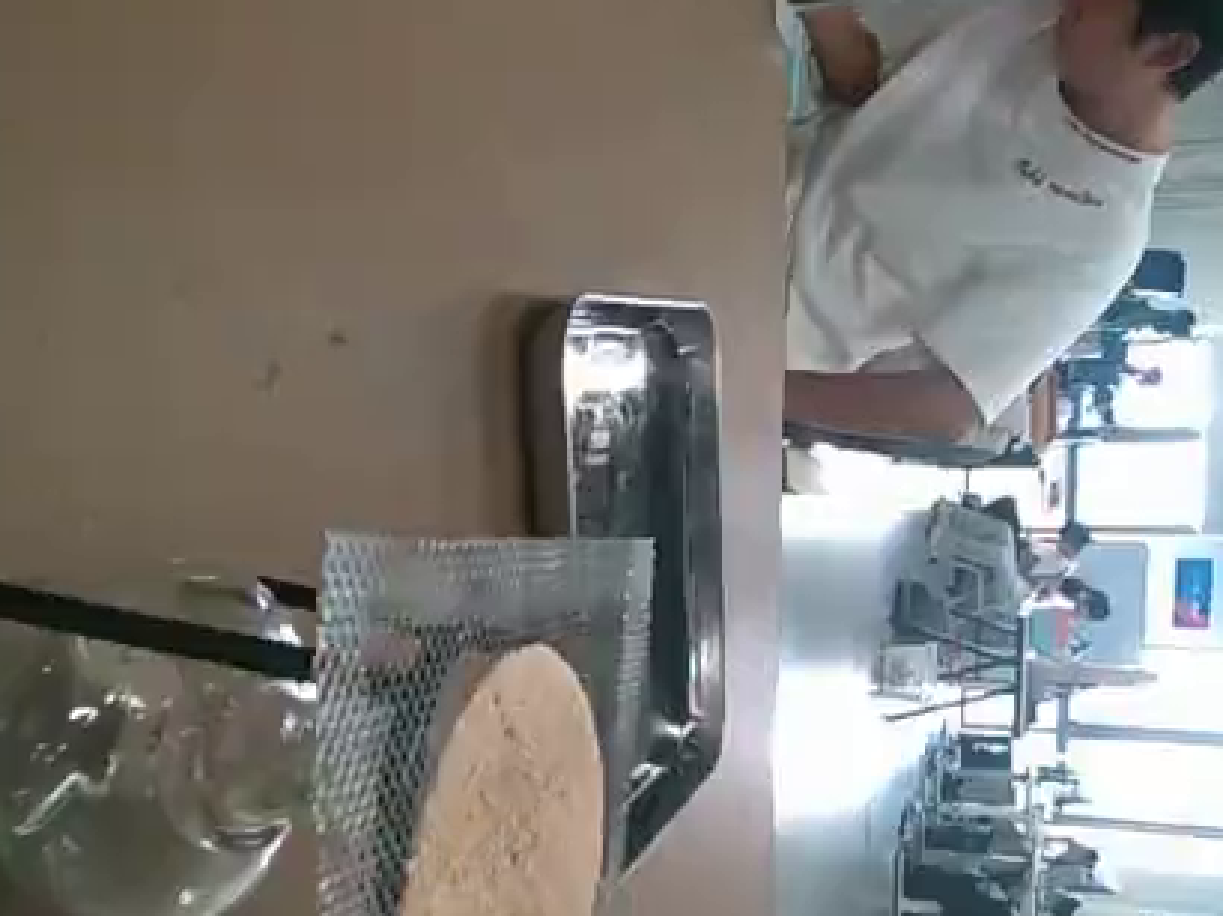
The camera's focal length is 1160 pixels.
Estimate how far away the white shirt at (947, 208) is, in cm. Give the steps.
Physical size: about 41.0 cm
Edge pixels: (868, 98), (1055, 357)
Size in pixels = sqrt((1055 - 868)^2 + (357 - 98)^2) = 319 px
Depth = focal length * physical size / size in pixels = 1160 * 41.0 / 319 = 149.1 cm
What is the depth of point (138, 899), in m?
0.22
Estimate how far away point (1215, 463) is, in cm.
598.7
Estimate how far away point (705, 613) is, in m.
0.67
